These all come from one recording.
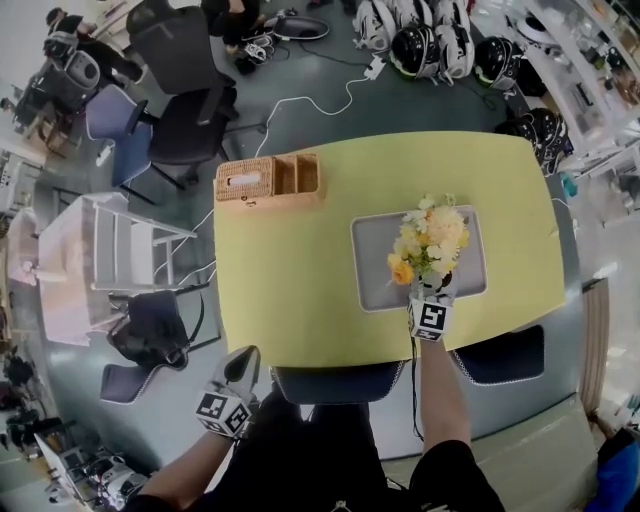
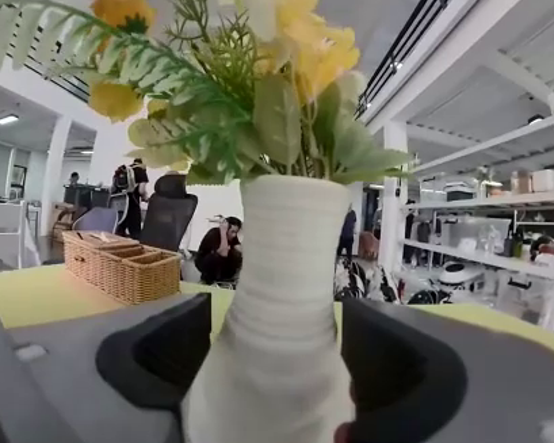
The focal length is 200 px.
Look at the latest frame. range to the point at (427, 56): 141 cm.
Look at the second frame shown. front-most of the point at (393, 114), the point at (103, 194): The point at (393, 114).
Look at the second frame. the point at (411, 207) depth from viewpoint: 214 cm.
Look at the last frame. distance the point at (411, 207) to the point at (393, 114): 126 cm.
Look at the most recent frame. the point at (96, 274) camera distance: 35 cm.
